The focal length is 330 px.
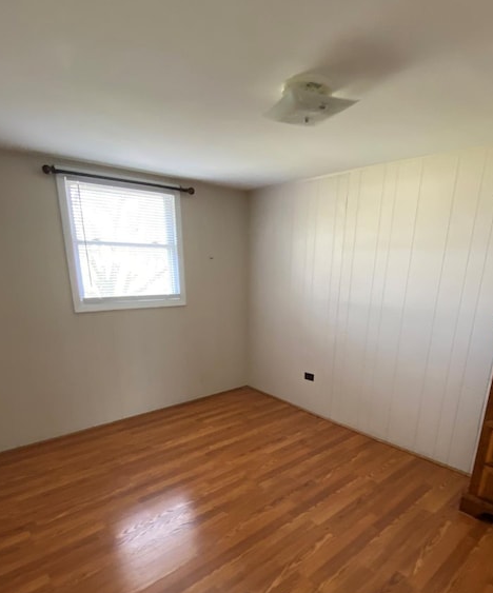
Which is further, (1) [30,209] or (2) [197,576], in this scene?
(1) [30,209]

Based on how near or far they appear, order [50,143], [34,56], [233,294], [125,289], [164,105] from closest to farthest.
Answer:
[34,56] < [164,105] < [50,143] < [125,289] < [233,294]

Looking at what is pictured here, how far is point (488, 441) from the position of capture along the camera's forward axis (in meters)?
1.78

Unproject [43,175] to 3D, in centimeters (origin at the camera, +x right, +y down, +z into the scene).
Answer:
(-152, -88, 273)

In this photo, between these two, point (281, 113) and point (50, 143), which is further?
point (50, 143)

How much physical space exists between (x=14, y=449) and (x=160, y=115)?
8.88 feet

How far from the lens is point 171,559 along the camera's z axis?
158cm

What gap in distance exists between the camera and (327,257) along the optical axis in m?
3.10

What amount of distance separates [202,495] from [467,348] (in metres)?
2.09

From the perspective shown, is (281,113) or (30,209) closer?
(281,113)

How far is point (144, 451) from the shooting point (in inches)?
103

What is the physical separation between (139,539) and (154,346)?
6.06ft

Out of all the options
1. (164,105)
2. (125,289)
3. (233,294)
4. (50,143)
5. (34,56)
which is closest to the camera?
(34,56)

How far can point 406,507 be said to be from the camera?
1913mm

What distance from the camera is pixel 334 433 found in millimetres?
2873

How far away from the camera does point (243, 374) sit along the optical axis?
4090mm

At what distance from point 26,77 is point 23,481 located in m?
2.38

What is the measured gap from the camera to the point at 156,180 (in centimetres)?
322

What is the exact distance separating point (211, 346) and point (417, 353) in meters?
2.14

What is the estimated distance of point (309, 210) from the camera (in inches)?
127

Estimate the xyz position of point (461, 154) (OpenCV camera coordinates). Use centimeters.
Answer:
(145, -93, 228)

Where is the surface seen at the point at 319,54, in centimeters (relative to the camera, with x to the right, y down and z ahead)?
(27, -86, 130)

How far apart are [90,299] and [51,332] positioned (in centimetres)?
40
